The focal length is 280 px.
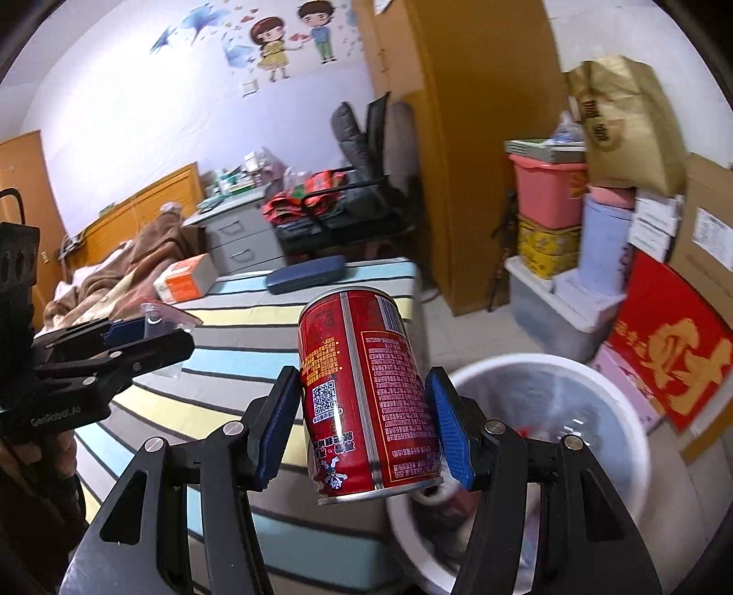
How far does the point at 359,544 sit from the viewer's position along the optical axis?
15.2 centimetres

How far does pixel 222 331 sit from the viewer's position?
0.417 metres

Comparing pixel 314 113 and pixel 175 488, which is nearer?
pixel 175 488

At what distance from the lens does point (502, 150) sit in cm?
69.3

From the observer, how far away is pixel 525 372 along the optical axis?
0.813ft

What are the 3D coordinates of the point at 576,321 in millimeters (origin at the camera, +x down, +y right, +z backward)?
(48, 579, -588)

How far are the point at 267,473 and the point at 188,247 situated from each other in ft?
4.016

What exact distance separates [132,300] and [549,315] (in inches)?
53.70

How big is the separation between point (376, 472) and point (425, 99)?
0.860m

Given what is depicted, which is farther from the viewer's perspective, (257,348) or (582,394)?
(257,348)

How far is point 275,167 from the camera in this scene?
4.258 feet

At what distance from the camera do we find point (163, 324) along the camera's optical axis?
0.446ft

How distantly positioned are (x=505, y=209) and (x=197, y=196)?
146.5 cm

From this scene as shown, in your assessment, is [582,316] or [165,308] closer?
[165,308]

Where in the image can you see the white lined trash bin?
[600,380]

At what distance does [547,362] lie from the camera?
23.4 centimetres

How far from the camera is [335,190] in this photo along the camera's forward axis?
2.662ft

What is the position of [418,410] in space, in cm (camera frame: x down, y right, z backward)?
(3.6, 2.0, -8.9)
